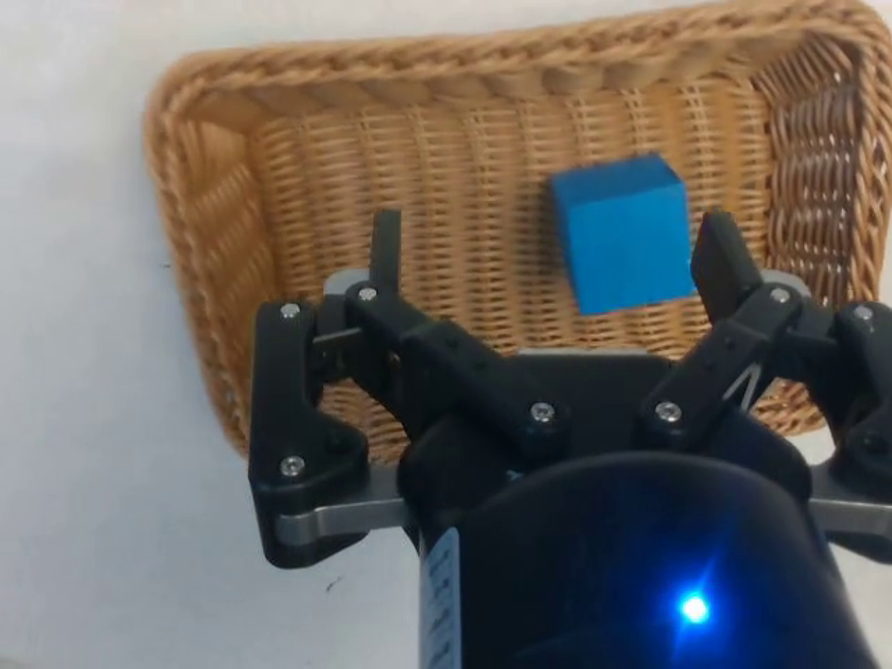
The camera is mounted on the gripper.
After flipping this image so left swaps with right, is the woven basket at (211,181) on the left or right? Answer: right
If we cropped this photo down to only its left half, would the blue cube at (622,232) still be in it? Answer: no
